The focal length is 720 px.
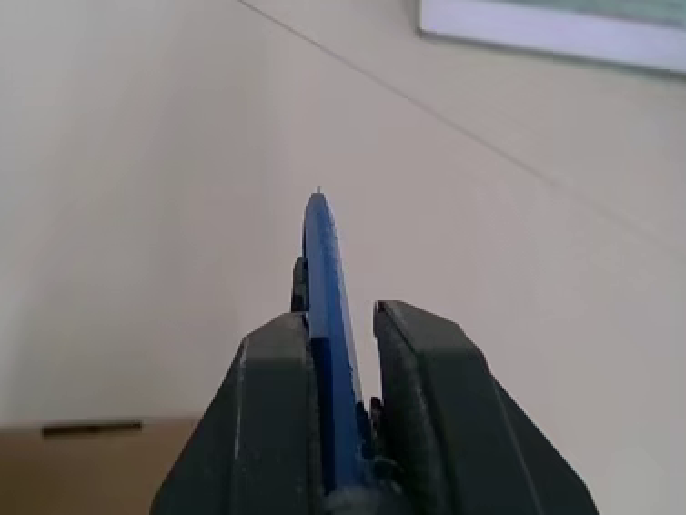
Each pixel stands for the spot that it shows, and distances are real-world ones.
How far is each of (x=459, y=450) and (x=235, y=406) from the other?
0.022 meters

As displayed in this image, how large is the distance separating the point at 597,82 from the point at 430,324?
0.337 m

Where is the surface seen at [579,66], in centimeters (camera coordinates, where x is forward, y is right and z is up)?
(38.9, 12.6, 10.2)

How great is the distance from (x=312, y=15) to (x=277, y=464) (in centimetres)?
39.3

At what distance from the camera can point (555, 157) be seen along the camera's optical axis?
1.170ft

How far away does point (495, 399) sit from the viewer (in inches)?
2.81

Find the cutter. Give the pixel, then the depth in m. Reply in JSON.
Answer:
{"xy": [328, 312], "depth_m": 0.094}

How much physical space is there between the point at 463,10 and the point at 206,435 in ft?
1.189

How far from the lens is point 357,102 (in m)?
0.382

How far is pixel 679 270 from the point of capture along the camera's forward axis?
31.9cm

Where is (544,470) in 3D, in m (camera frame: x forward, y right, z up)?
(0.064, 0.018, -0.019)

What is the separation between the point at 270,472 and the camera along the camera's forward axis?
0.062m

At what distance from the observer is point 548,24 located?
37.9cm

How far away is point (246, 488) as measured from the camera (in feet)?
0.196

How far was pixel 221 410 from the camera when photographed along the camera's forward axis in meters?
0.070
